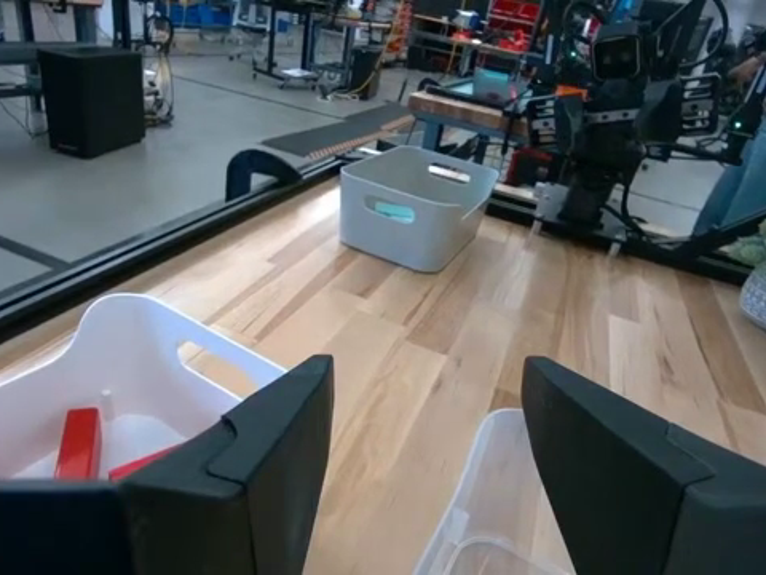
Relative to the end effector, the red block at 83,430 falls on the left.
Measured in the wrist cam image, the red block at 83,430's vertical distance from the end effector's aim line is 101 mm down.
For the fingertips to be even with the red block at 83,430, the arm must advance 126 mm.
